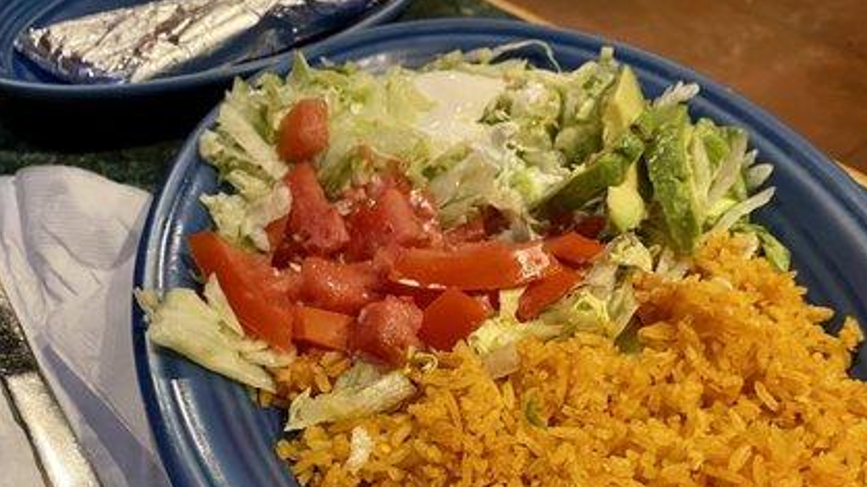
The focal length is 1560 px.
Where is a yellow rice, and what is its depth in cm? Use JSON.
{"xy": [641, 463], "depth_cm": 48.8}
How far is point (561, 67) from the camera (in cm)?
65.4
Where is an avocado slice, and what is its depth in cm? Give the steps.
Position in the image: (585, 183)
Edge pixels: (540, 212), (629, 158)
Span in pixels = √((629 - 540)² + (212 - 158)²) = 104 px
True span ≈ 3.9 cm
Depth = focal length · true span / span in pixels = 1560 · 3.9 / 104 = 58.5 cm
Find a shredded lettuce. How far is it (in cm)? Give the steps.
Position in the image: (208, 334)
Edge pixels: (137, 293), (272, 380)
Span in pixels = √((272 - 137)² + (380 - 293)²) = 161 px
True span ≈ 5.4 cm
Depth = focal length · true span / span in pixels = 1560 · 5.4 / 161 = 52.3 cm
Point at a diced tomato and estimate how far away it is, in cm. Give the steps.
Position in the image: (471, 266)
Edge pixels: (390, 268), (552, 262)
Span in pixels = √((552 - 390)² + (268 - 262)²) = 162 px
True span ≈ 5.7 cm
Depth = focal length · true span / span in pixels = 1560 · 5.7 / 162 = 54.9 cm
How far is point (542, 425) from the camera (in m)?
0.504
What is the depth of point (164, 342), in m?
0.516
